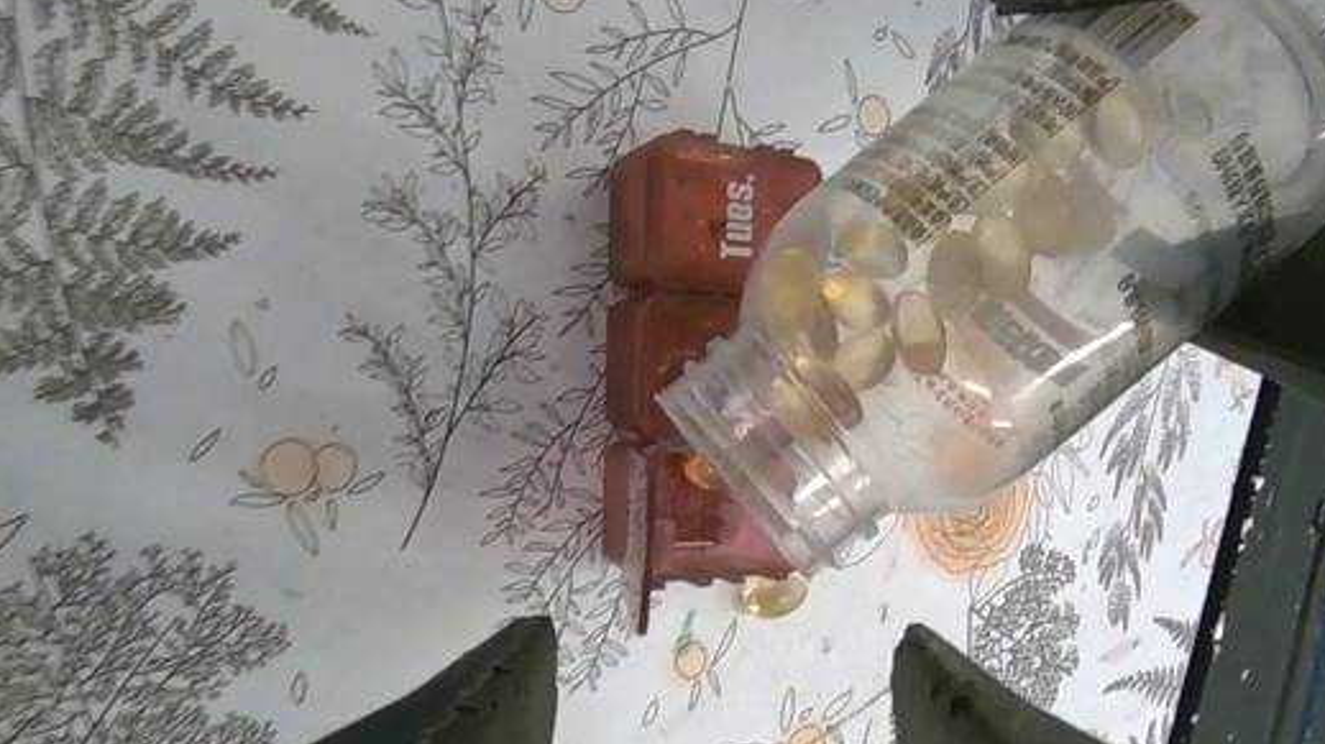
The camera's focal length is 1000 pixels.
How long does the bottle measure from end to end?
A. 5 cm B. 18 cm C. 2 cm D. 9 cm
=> D.
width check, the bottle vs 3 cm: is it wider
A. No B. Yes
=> B.
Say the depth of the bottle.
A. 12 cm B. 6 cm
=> A.
